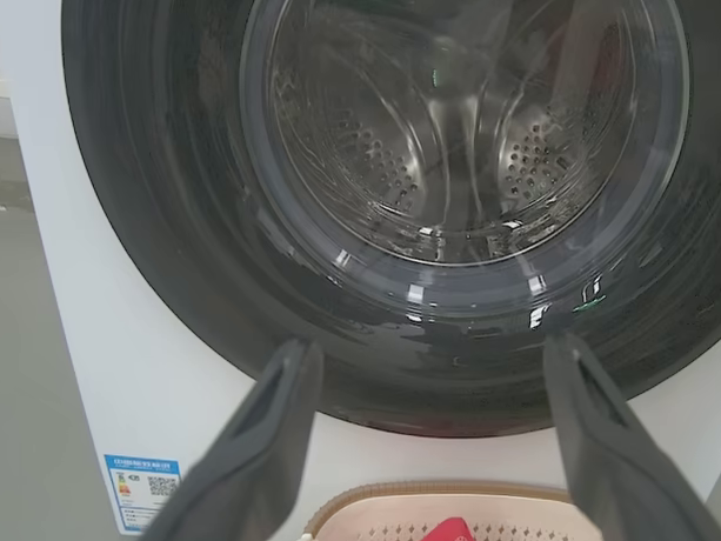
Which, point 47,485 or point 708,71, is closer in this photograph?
point 708,71

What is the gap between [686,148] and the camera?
0.335 metres

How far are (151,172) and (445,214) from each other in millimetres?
201

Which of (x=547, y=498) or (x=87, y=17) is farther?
(x=547, y=498)

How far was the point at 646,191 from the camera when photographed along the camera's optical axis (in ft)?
1.188

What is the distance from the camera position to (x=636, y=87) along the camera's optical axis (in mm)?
340

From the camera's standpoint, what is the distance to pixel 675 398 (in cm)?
45.3

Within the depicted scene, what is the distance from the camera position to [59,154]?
16.09 inches

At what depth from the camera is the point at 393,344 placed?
0.437m

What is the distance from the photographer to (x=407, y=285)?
1.483ft

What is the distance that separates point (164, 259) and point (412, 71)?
0.208 m

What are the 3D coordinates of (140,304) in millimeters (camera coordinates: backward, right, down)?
(-463, -163, 25)

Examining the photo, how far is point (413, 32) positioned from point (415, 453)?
13.71 inches

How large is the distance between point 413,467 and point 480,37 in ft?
1.203

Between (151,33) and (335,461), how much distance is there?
371 millimetres

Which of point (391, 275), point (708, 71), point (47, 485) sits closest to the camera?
point (708, 71)

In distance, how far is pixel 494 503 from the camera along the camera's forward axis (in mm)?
508

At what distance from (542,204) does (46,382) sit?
0.721m

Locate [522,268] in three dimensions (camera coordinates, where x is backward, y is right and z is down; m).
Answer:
(-0.429, 0.125, -0.001)

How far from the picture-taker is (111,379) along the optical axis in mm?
506

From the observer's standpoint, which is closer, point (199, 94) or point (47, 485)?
point (199, 94)

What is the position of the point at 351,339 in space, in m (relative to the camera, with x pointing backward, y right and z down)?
(-0.436, -0.005, 0.052)

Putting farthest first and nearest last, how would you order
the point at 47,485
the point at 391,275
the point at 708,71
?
the point at 47,485 > the point at 391,275 > the point at 708,71
